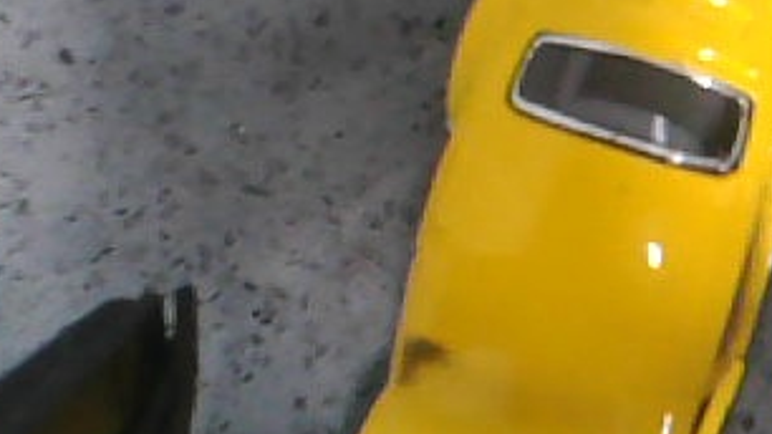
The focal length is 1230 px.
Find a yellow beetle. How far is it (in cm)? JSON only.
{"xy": [654, 54], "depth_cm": 13.3}
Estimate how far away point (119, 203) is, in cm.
18.6
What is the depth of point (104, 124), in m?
0.184
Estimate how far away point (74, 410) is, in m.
0.088
